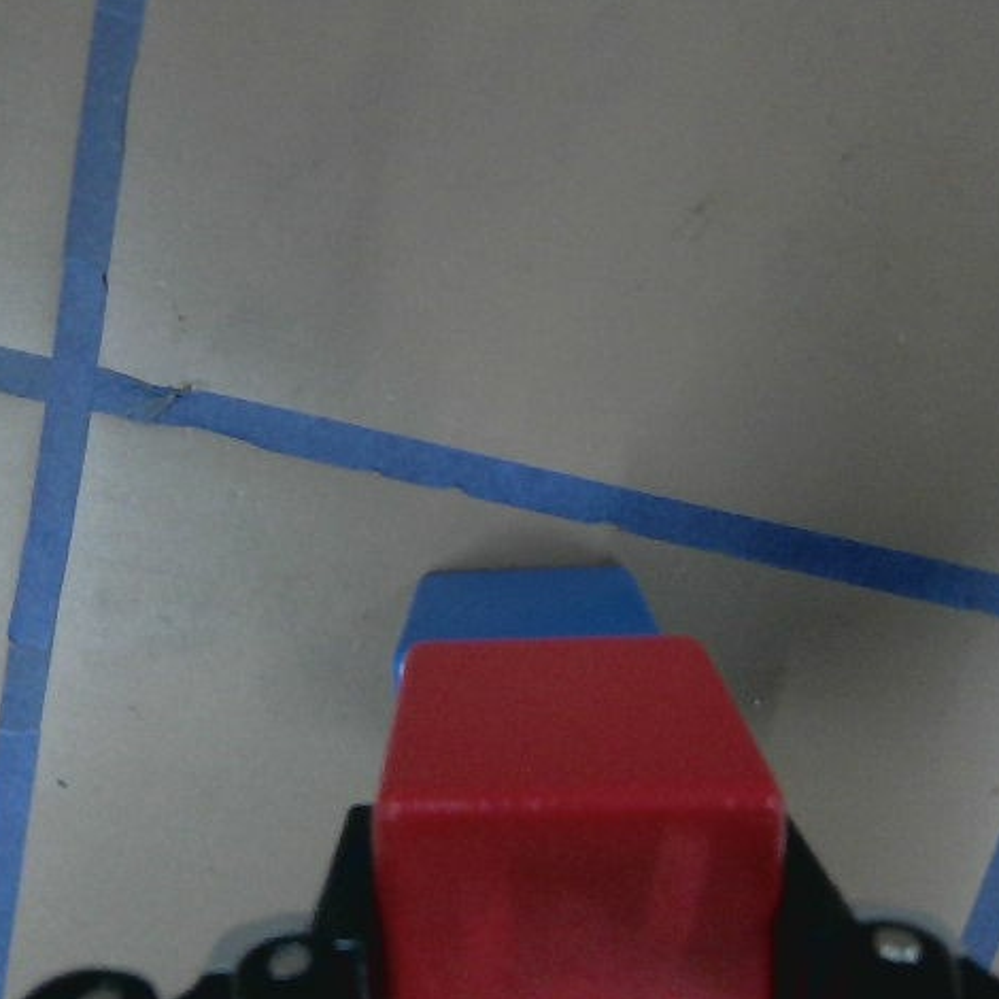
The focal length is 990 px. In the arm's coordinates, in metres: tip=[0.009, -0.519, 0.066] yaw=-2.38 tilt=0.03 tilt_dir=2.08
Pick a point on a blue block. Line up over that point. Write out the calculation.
Blue block: pixel (549, 600)
Spot straight below the gripper: (561, 855)
Gap right in the image ≈ 0.001 m
Gap up in the image ≈ 0.030 m
Image right, in the arm's axes = (cos(yaw), sin(yaw)) = (cos(-2.38), sin(-2.38)) = (-0.724, -0.690)
Image up, in the arm's axes = (-sin(yaw), cos(yaw)) = (0.690, -0.724)
Move = gap right × image right + gap up × image up = 0.001 × (-0.724, -0.690) + 0.030 × (0.690, -0.724) = (0.020, -0.022) m
Target = tip + move = (0.009, -0.519) + (0.020, -0.022) = (0.029, -0.541) m
Length of the move = √(0.020² + (-0.022)²) = 0.030 m
Lined up before moving (within 0.02 m)? 0.030 ≥ 0.02, so no
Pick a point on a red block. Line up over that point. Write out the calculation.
Red block: pixel (581, 823)
Spot straight below the gripper: (561, 855)
Gap right in the image ≈ 0.001 m
Gap up in the image ≈ 0.023 m
Image right, in the arm's axes = (cos(yaw), sin(yaw)) = (cos(-2.38), sin(-2.38)) = (-0.724, -0.690)
Image up, in the arm's axes = (-sin(yaw), cos(yaw)) = (0.690, -0.724)
Move = gap right × image right + gap up × image up = 0.001 × (-0.724, -0.690) + 0.023 × (0.690, -0.724) = (0.015, -0.017) m
Target = tip + move = (0.009, -0.519) + (0.015, -0.017) = (0.024, -0.536) m
Length of the move = √(0.015² + (-0.017)²) = 0.023 m
Lined up before moving (within 0.02 m)? 0.023 ≥ 0.02, so no
